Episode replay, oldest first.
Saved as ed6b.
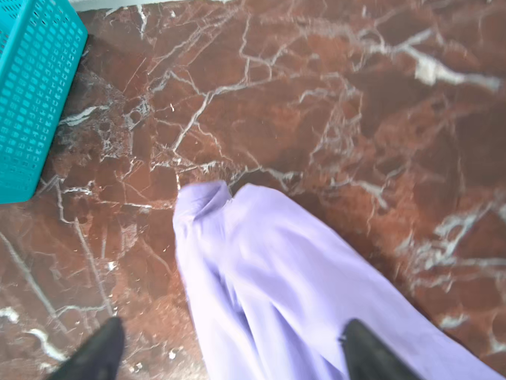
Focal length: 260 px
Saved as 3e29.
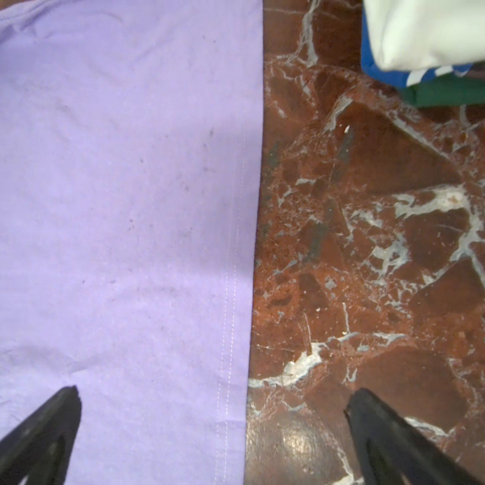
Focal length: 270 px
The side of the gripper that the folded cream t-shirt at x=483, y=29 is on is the right.
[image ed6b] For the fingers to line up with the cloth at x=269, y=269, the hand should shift 3.6 centimetres right.
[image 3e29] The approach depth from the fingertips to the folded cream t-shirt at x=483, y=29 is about 8.8 centimetres.
